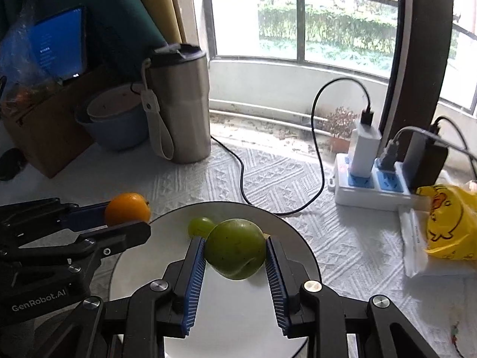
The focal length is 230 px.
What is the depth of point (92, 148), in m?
0.388
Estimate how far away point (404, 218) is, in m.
0.210
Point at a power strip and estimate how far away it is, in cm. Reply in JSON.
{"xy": [384, 191], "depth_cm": 22.7}
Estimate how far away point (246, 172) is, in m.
0.310
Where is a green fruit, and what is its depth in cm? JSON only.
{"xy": [236, 245], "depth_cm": 11.0}
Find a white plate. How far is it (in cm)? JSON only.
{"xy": [234, 345], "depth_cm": 14.7}
